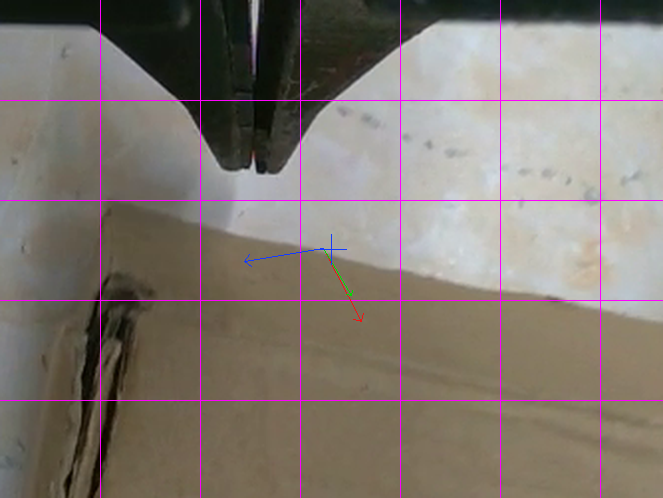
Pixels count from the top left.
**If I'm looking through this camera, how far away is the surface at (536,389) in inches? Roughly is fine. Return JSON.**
{"result_in": 5}

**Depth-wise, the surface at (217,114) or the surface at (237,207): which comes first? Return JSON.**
{"result": "surface at (217,114)"}

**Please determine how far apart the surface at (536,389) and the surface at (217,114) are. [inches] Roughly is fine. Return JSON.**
{"result_in": 3}

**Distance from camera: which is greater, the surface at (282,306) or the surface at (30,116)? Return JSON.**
{"result": "surface at (30,116)"}

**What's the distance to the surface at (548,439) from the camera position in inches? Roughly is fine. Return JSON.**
{"result_in": 5}

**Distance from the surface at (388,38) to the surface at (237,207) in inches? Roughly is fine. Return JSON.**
{"result_in": 3}

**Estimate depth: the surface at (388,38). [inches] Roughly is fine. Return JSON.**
{"result_in": 3}

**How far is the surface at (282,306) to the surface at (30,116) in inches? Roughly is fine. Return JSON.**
{"result_in": 3}

